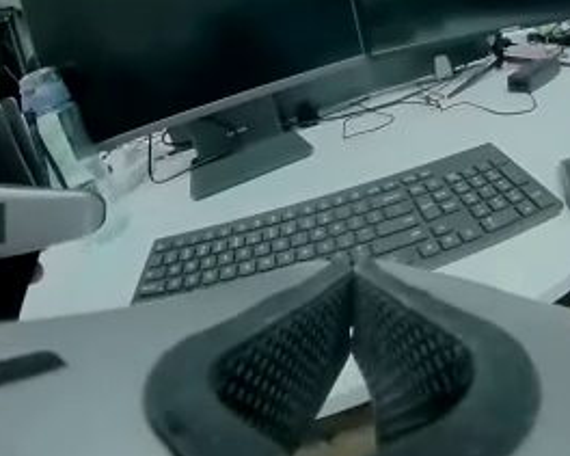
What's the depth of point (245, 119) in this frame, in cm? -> About 60.1 cm from the camera.
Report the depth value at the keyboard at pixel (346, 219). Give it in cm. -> Estimated at 33.2 cm.
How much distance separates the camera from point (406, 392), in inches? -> I'd say 3.6 in.
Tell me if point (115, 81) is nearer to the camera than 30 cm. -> no
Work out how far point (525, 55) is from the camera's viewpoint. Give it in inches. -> It's roughly 20.8 in from the lens.
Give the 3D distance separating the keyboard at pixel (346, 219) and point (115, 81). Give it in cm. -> Around 41.0 cm, point to point.
